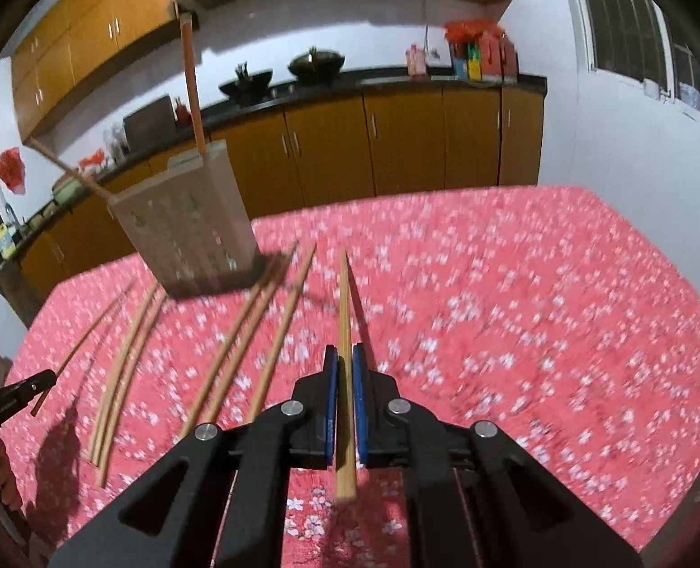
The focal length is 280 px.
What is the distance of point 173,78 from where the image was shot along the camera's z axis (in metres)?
1.189

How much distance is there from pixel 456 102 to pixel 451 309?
141.8cm

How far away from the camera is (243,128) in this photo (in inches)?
43.45

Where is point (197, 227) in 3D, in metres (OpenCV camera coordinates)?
(-0.143, -0.053, 0.231)

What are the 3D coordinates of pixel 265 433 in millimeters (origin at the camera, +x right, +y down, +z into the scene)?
(-22, 39, 63)

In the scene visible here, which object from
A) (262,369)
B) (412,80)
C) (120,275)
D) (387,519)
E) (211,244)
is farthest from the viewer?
(412,80)

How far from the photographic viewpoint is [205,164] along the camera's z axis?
0.189 m

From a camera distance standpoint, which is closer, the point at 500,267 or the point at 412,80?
the point at 500,267

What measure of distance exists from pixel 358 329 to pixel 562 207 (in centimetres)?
38.7

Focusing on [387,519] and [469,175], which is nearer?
[387,519]

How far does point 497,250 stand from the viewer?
27.8 centimetres

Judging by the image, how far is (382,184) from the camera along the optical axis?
1.429m

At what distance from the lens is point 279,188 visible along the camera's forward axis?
1343mm

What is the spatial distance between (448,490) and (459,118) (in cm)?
159.0

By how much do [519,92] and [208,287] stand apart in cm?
179.5

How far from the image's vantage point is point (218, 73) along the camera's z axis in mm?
1261

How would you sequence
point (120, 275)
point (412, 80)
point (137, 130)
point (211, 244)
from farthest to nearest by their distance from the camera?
point (137, 130) → point (412, 80) → point (120, 275) → point (211, 244)

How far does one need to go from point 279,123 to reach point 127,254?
4.163 feet

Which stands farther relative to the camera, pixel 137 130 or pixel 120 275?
pixel 137 130

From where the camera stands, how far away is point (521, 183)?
1.518 m

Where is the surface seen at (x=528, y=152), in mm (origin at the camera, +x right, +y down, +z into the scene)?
(1144, -833, 1365)

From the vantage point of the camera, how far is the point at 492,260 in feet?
0.880

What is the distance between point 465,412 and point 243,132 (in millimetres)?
1379
